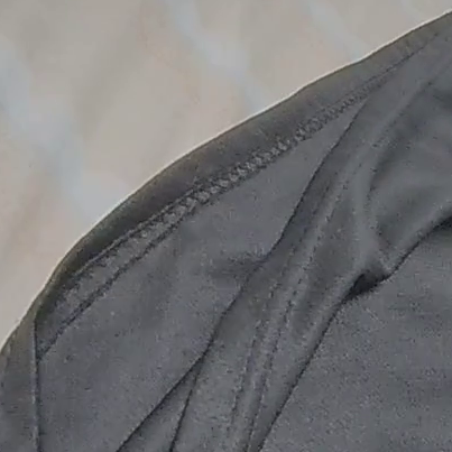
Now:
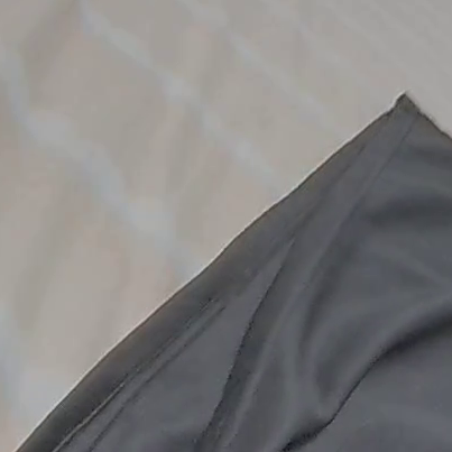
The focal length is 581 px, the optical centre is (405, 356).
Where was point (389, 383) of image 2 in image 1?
[446, 256]
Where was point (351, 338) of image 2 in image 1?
[413, 204]
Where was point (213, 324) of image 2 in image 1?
[278, 162]
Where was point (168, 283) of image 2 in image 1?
[236, 116]
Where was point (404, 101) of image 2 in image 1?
out of view
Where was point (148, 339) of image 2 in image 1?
[211, 162]
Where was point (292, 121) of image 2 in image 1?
out of view
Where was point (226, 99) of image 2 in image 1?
out of view
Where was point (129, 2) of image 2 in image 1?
out of view
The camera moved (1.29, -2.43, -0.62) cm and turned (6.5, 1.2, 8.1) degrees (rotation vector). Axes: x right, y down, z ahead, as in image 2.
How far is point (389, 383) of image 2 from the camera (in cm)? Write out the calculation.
In image 1: (446, 256)
Lens distortion: small
With the camera's turn undone = (446, 256) rotated by (-6.5, -1.2, -8.1) degrees = (424, 319)
Disparity in y = 319 − 383 = -64 px
Pixels from centre = 319 − 356 = -37 px
Depth = (focal length × move down − pixels from centre × move ahead) / disparity = (581 × (-2.43) − (-37) × (-0.62)) / (-64) = (-1411.83 − 22.94) / (-64) = -1434.77 / (-64) = 22.4 cm
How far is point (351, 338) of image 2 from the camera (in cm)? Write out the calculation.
In image 1: (413, 204)
Lens distortion: small
With the camera's turn undone = (413, 204) rotated by (-6.5, -1.2, -8.1) degrees = (384, 274)
Disparity in y = 274 − 338 = -64 px
Pixels from centre = 274 − 356 = -82 px
Depth = (focal length × move down − pixels from centre × move ahead) / disparity = (581 × (-2.43) − (-82) × (-0.62)) / (-64) = (-1411.83 − 50.84) / (-64) = -1462.67 / (-64) = 22.9 cm
